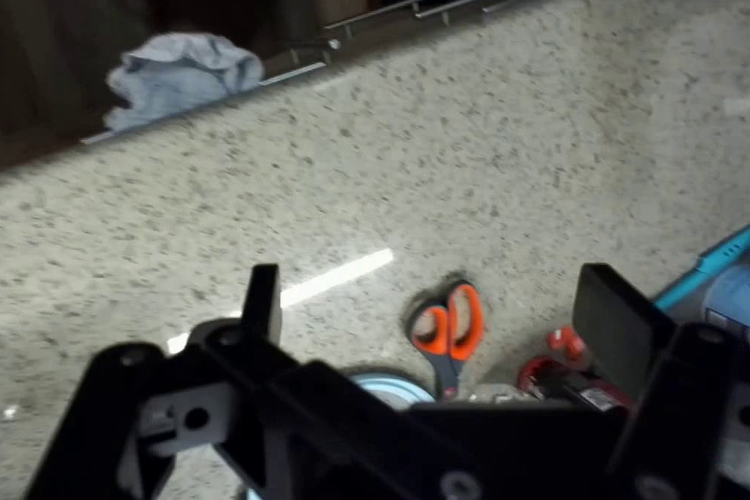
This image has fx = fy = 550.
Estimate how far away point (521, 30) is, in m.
0.426
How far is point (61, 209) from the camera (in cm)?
34.6
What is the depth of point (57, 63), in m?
1.071
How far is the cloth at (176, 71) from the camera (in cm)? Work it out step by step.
True span: about 11.4 cm
Endpoints: (114, 90), (247, 50)
Span in the image = sqrt((247 - 114)^2 + (90 - 50)^2) = 139 px
Distance = focal length * true span / span in the image = 550 * 11.4 / 139 = 45.1 cm
